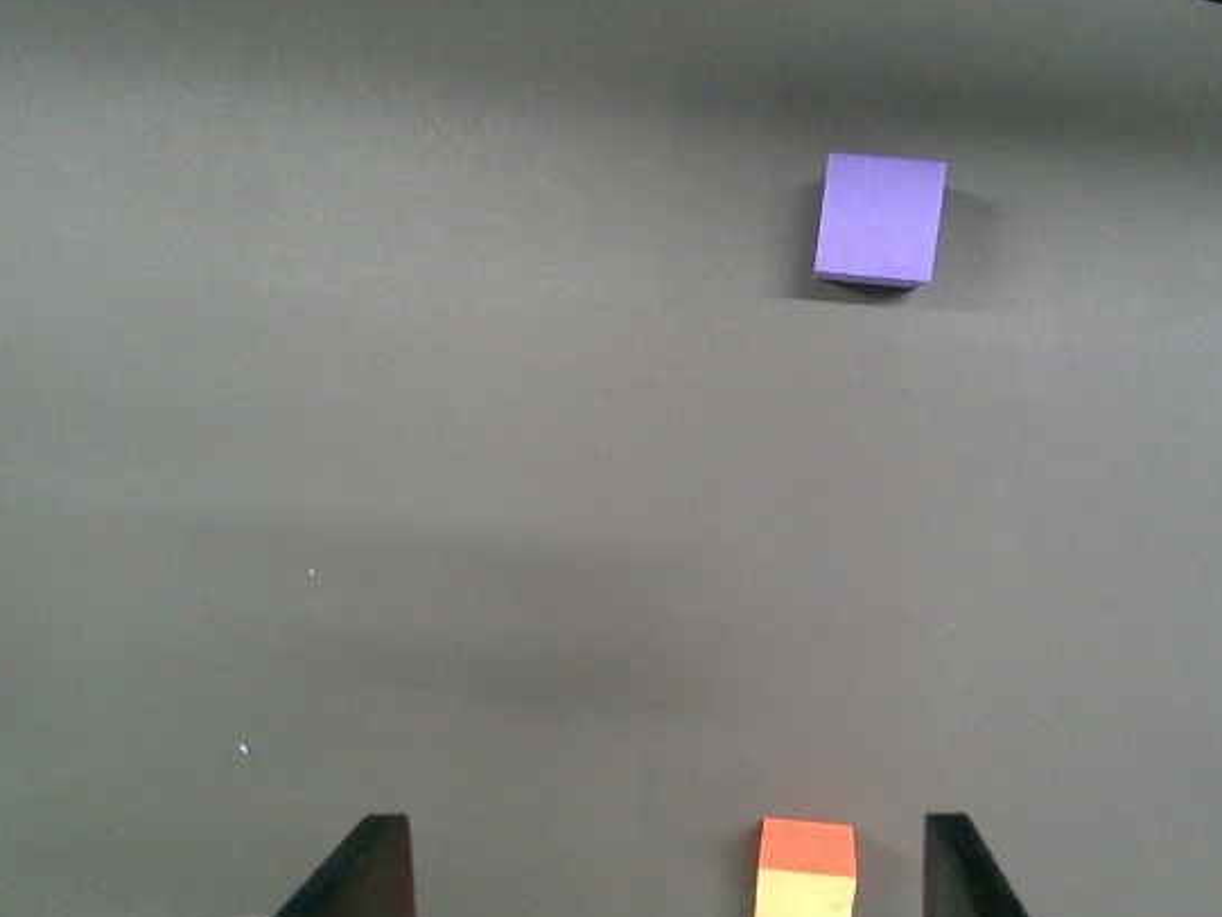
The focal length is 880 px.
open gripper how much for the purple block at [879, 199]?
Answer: 61 mm wide.
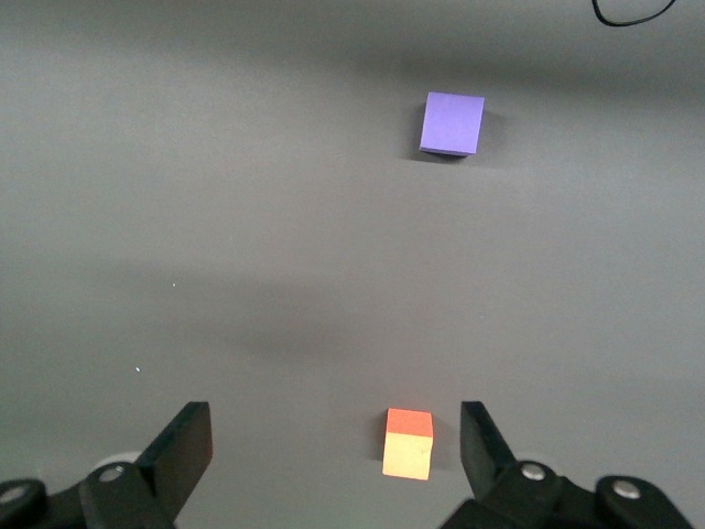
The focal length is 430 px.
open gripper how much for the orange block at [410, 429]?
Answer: 58 mm wide.
